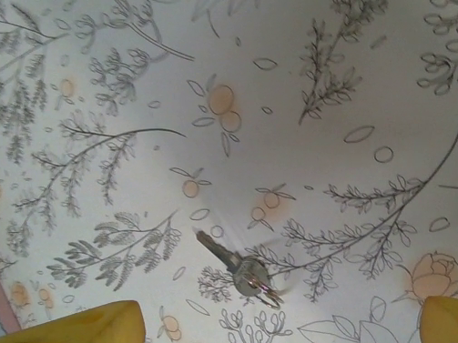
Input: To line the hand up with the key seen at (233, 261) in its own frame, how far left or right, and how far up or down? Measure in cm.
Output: It's 2.1 centimetres left and 2.7 centimetres down in the gripper's frame.
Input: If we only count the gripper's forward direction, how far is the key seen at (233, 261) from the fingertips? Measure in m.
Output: 0.059 metres or so.
